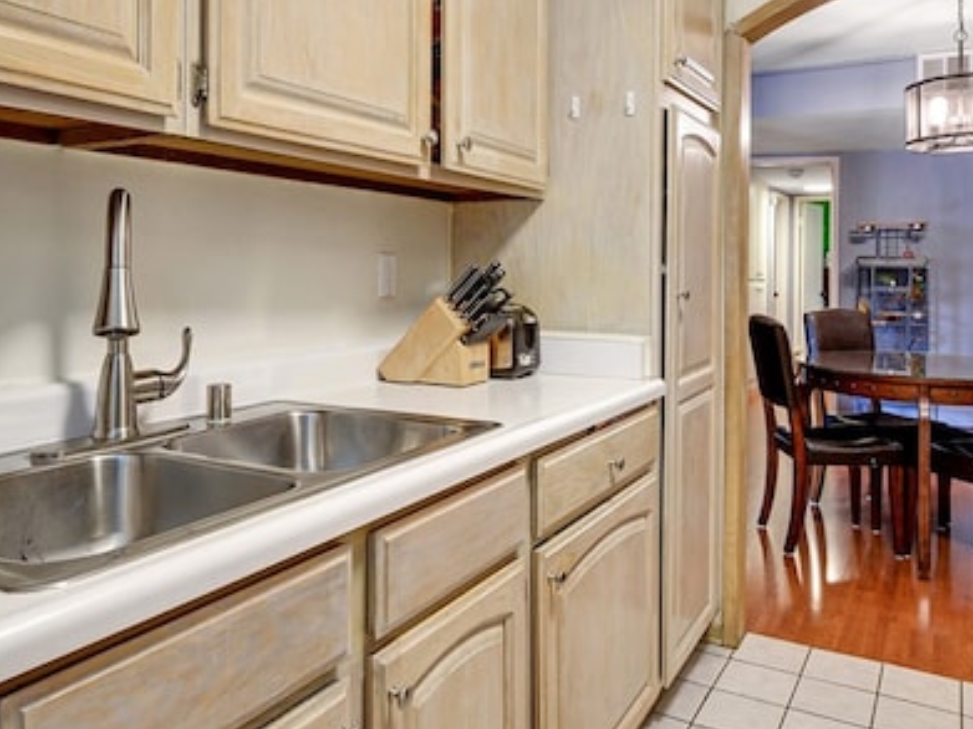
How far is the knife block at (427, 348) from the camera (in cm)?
189.5
